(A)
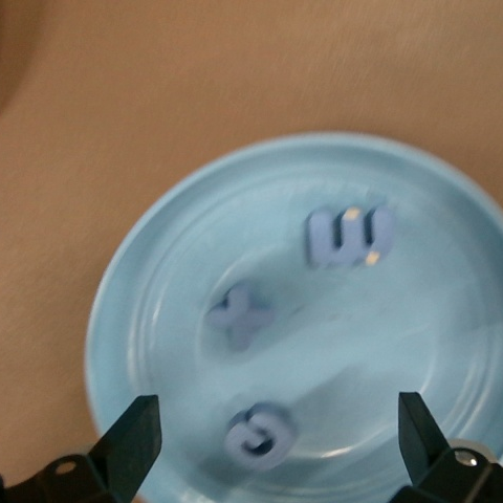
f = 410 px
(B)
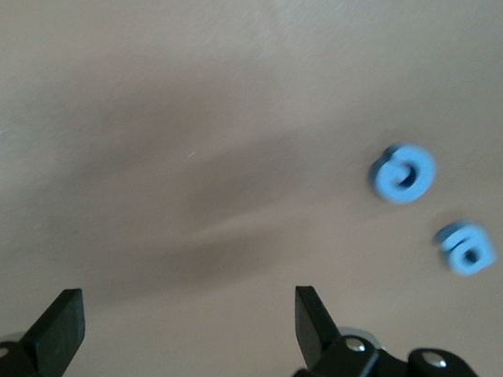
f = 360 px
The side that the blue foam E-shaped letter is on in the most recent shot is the right.
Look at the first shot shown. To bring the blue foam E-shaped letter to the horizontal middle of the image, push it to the left.
